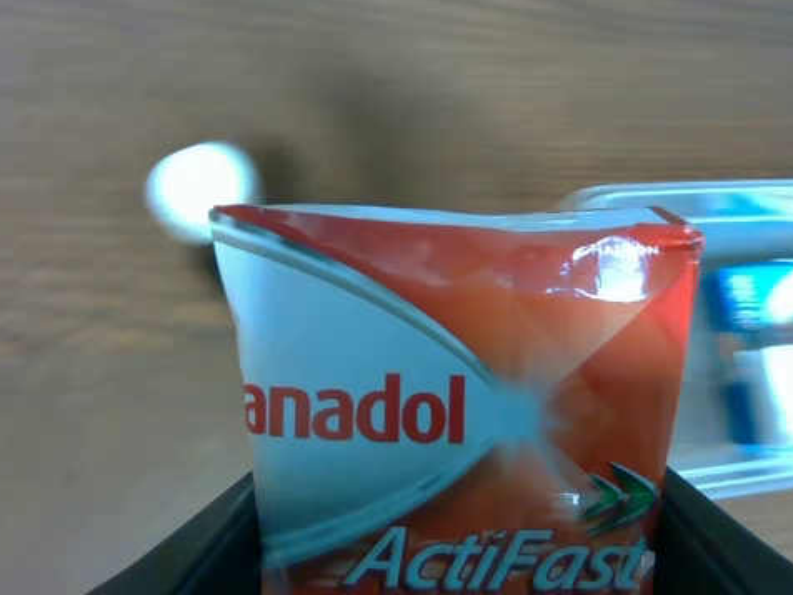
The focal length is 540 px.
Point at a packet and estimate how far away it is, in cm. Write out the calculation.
Position in the image: (463, 342)
Edge pixels: (245, 399), (677, 399)
Size in the image = 677 - 245 = 432 px
Real size ≈ 5.5 cm
Depth = focal length * real size / size in the image = 540 * 5.5 / 432 = 6.9 cm
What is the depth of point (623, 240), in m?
0.07
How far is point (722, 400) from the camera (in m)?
0.31
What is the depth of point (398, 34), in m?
0.35
